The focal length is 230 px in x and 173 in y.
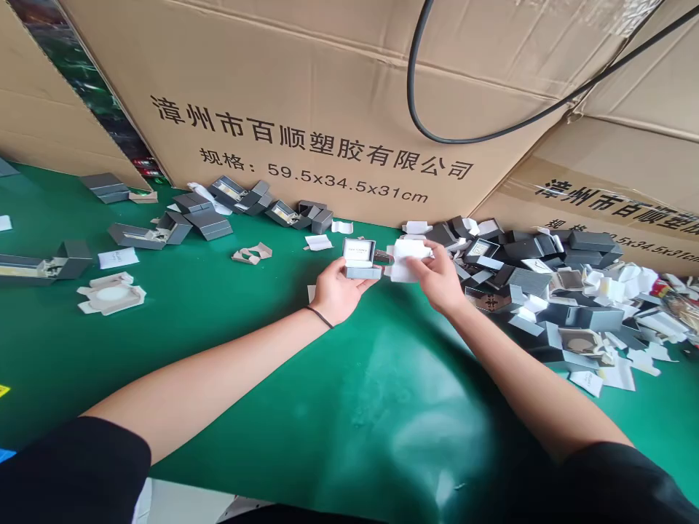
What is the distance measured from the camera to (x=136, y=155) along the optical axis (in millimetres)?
473

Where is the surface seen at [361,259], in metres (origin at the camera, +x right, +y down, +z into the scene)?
(0.018, -0.005, 0.345)

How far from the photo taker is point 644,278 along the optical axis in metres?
0.343

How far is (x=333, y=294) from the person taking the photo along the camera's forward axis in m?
0.294

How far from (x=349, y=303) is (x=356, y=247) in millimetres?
108

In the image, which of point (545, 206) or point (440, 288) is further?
point (545, 206)

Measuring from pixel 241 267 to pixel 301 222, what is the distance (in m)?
0.159

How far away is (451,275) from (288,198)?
1.151 feet

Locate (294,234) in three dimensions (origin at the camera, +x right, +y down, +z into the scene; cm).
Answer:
(-10.2, -6.8, 44.4)

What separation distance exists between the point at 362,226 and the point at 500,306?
31.5 centimetres

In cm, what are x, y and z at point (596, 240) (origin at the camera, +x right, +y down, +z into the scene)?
(41.4, -4.8, 36.3)

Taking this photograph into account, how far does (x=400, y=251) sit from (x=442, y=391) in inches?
9.57

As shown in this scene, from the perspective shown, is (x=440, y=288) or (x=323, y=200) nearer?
(x=440, y=288)

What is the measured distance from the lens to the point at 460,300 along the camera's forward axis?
0.286m

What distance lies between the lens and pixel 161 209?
44.2cm

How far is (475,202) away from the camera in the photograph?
0.417 metres

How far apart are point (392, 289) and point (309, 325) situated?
15.5 cm

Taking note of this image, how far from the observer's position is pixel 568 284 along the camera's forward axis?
38.1cm

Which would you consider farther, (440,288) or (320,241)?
(320,241)

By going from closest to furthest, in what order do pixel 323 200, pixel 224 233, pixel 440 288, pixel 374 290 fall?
1. pixel 440 288
2. pixel 374 290
3. pixel 224 233
4. pixel 323 200

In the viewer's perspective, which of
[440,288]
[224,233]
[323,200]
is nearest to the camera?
[440,288]

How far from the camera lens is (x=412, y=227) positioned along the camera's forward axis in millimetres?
467

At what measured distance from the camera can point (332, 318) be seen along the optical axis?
0.293m
